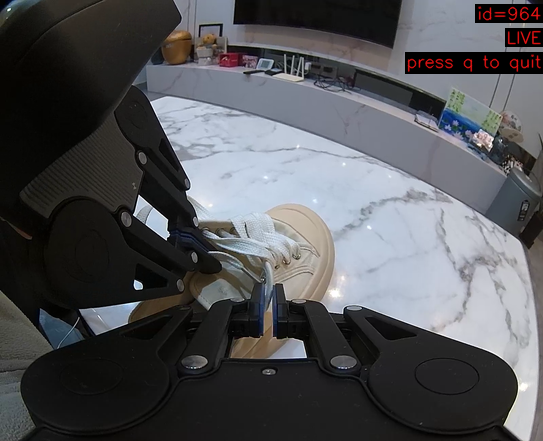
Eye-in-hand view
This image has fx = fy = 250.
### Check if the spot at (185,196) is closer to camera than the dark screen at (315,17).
Yes.

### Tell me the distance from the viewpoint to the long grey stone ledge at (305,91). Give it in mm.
1405 mm.

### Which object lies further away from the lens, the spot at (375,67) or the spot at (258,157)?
The spot at (375,67).

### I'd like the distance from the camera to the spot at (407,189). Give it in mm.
447 mm.

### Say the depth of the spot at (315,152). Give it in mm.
502 mm.

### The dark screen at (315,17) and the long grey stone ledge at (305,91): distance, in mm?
543 mm.

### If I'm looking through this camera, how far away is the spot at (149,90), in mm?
2172 mm.

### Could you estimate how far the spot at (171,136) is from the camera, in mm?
513 mm.

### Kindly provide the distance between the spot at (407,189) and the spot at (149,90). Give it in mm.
2686 mm.

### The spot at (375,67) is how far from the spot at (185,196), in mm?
1667 mm.

